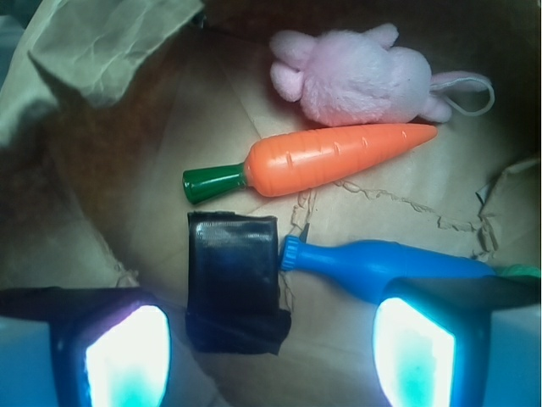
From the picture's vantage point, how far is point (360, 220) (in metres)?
0.163

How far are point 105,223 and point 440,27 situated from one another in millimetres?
209

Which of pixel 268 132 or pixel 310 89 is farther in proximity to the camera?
pixel 268 132

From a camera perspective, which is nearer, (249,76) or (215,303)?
(215,303)

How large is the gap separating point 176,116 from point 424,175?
0.494 feet

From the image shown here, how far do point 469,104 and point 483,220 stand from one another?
0.227ft

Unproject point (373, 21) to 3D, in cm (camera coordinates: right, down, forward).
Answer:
(6.3, -10.2, 14.6)

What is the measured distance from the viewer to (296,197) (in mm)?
160

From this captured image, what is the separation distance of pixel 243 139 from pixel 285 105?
0.104 feet

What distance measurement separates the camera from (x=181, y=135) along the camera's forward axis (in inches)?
6.40

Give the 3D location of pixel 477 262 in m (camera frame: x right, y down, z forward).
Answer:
(0.117, 0.030, 0.142)

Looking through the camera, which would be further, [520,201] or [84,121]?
[520,201]

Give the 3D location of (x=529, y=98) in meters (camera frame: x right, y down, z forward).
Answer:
(0.164, -0.065, 0.149)

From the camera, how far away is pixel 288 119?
163 mm

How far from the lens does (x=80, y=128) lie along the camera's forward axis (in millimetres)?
125

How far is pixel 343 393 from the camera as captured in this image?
15.6cm

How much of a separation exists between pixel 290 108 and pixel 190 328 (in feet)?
0.444

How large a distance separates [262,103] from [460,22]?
0.115 m

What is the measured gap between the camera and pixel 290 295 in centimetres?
15.4

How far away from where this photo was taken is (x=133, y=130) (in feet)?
0.492

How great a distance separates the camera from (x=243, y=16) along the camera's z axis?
15.2 cm
